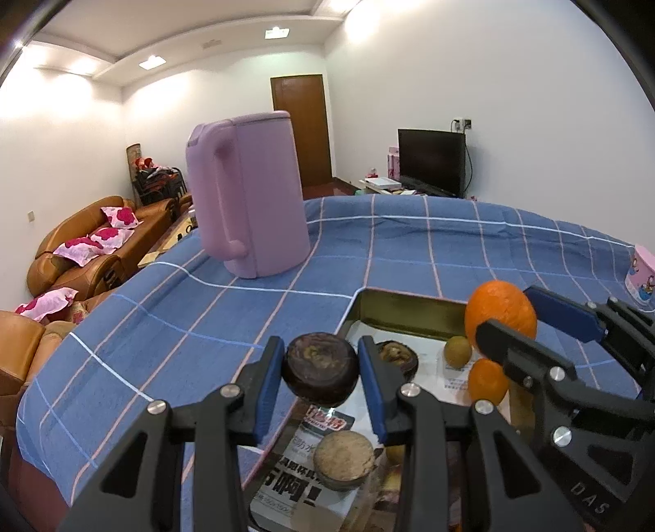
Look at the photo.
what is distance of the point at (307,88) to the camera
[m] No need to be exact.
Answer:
Estimated at 3.33 m.
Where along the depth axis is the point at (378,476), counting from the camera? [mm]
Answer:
117 mm from the camera.
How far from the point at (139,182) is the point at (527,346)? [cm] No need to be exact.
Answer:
Roughly 429 cm.
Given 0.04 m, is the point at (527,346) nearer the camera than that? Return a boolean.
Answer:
False
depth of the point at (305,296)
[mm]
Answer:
About 287 mm from the camera.
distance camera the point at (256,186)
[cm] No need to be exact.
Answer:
28 cm or so.
